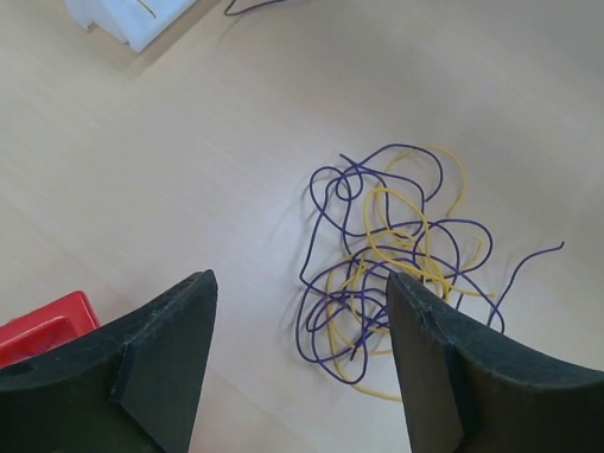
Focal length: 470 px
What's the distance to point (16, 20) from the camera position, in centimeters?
33.5

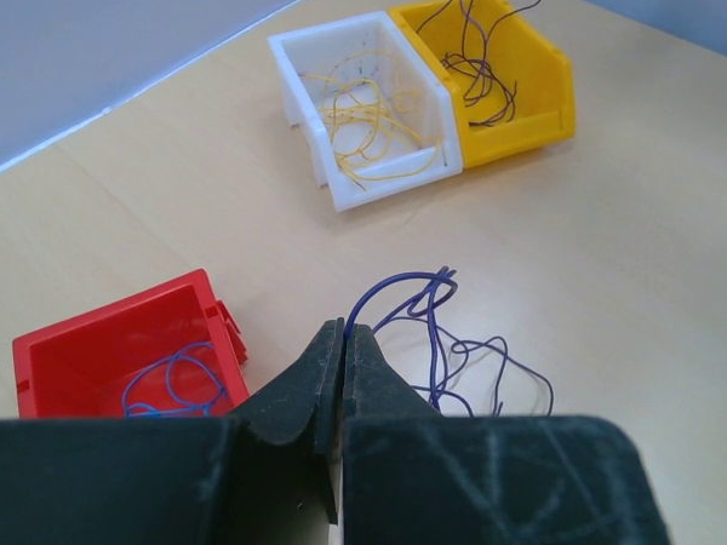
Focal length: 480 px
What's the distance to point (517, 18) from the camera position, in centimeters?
45.6

